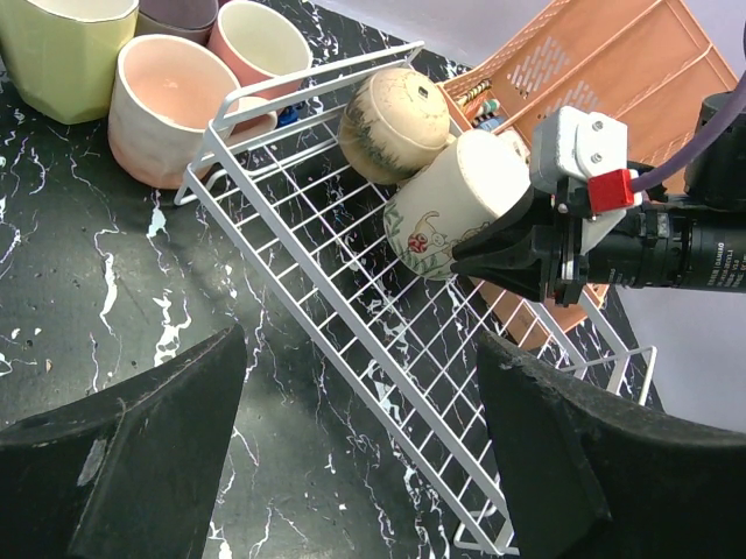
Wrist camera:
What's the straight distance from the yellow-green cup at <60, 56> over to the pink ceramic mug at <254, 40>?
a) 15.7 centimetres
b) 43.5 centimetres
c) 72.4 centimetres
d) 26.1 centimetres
a) 15.7 centimetres
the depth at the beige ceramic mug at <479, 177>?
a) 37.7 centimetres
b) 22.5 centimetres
a) 37.7 centimetres
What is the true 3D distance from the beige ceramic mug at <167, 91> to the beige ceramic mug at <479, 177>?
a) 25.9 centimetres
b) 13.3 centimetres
a) 25.9 centimetres
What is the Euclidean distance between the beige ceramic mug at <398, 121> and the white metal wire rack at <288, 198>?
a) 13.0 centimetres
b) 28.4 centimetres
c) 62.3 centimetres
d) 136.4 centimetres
a) 13.0 centimetres
